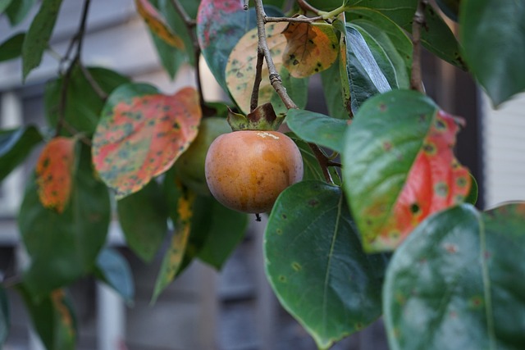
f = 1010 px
Is the small green fruit @ (x=198, y=154) more remote from the camera than the orange-spotted leaf @ (x=401, y=167)?
Yes
How far is the thin twig @ (x=257, y=81) from where the picture was taken?
62.4 cm
Which of these two is further from the camera: the surface at (x=48, y=187), the persimmon fruit @ (x=252, y=169)?
The surface at (x=48, y=187)
